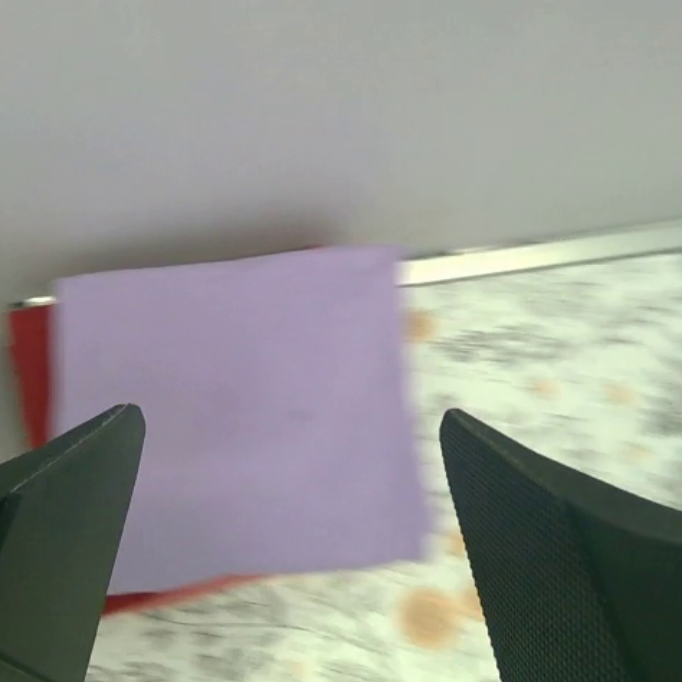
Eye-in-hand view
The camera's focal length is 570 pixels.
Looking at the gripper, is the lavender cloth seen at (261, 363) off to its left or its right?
The lavender cloth seen at (261, 363) lies to the gripper's left.
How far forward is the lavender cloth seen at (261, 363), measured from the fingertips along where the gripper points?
The forward distance from the fingertips along the approach axis to the lavender cloth seen at (261, 363) is 5.7 in.
